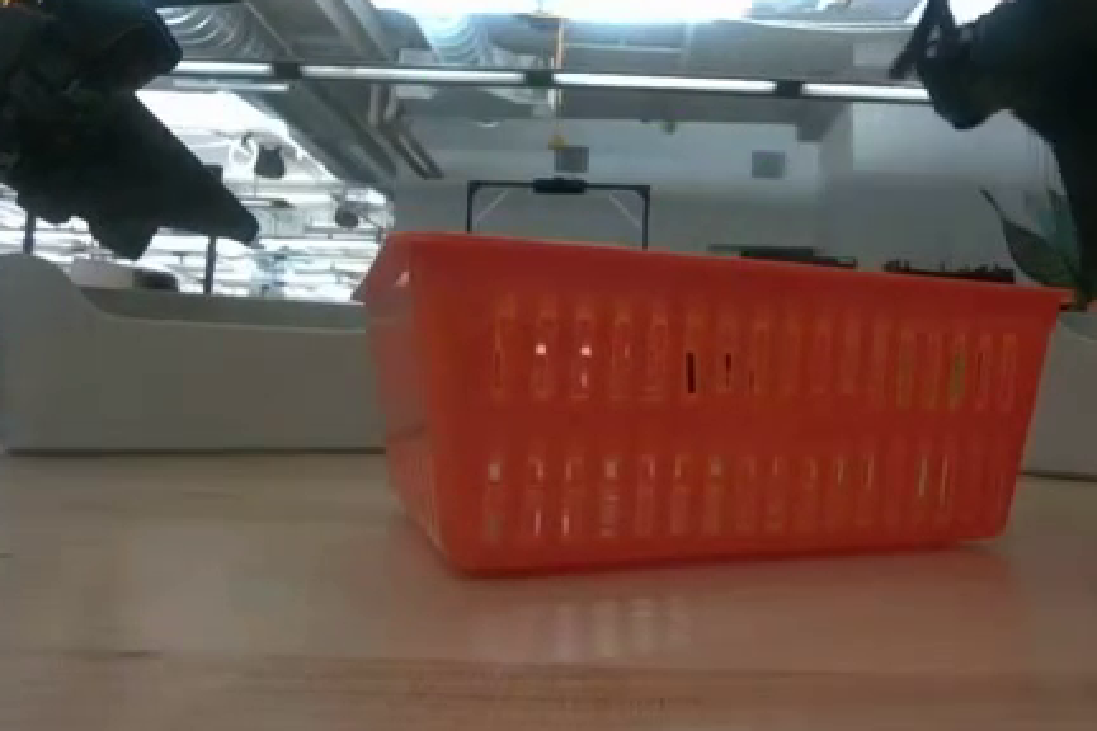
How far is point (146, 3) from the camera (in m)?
0.40
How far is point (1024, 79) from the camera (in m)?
0.42
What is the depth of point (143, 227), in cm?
40.3
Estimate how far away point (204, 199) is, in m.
0.39
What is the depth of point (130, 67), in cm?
42.1
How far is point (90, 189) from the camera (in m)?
0.37
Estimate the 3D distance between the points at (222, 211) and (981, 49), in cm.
35.1
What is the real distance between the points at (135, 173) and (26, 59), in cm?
8.1
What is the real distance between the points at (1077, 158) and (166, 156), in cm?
41.9
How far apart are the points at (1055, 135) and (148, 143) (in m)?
0.41
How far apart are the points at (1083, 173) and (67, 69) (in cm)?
46.0
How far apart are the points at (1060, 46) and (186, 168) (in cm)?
38.4
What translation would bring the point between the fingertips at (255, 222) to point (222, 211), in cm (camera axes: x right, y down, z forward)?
-1.1, -0.4, -1.1
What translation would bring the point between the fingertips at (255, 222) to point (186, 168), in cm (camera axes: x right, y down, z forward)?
-2.4, -2.3, -1.7
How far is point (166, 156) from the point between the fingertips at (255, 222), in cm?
4.8
